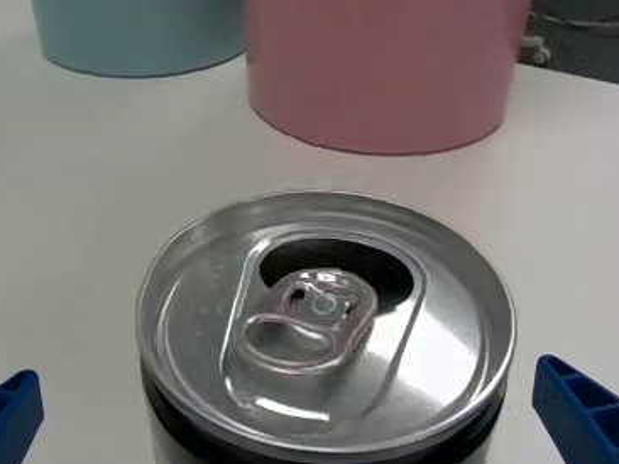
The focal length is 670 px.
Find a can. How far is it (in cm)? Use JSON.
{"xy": [323, 420], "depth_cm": 7.7}
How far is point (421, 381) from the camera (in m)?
0.08
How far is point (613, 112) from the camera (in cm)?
37.7
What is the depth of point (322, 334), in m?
0.09
